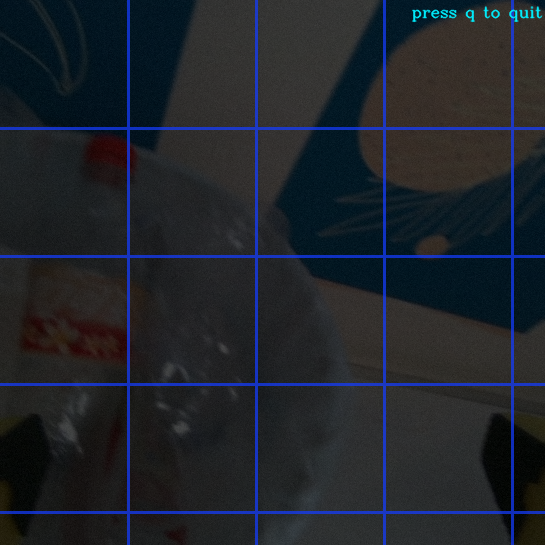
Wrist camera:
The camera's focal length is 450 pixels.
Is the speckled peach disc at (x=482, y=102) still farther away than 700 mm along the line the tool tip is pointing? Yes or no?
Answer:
No
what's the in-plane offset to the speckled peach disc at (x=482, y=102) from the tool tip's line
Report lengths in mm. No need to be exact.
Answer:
189 mm right, 39 mm up
